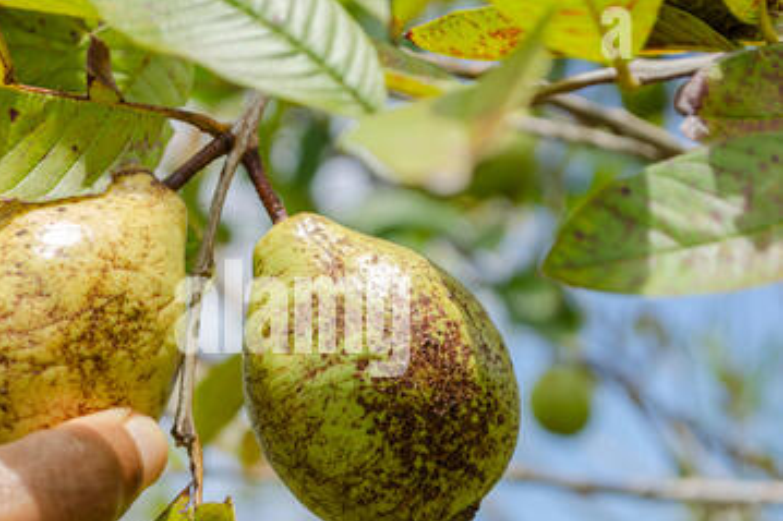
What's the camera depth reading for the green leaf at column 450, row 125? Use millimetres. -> Its depth is about 330 mm.
